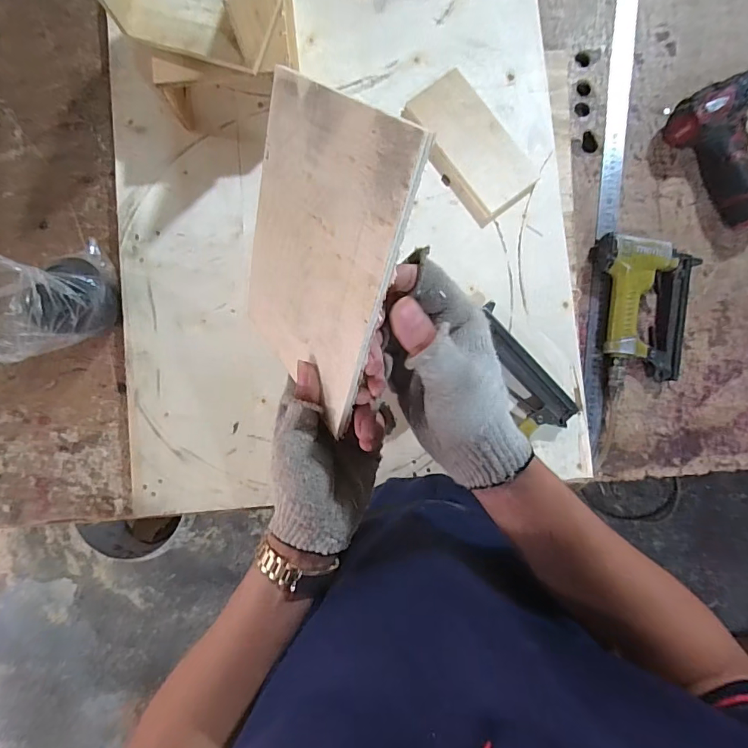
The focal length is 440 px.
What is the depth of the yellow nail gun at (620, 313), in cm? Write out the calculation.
Opposite edges: (655, 240), (656, 382)
Real span ≈ 20.4 cm
Span in pixels = √((656 − 655)² + (382 − 240)²) = 142 px
Depth = focal length × real span / span in pixels = 440 × 20.4 / 142 = 63.2 cm
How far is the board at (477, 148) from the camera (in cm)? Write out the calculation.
Opposite edges: (422, 90), (513, 205)
Real span ≈ 20.9 cm
Span in pixels = √((513 − 422)² + (205 − 90)²) = 147 px
Depth = focal length × real span / span in pixels = 440 × 20.9 / 147 = 62.6 cm
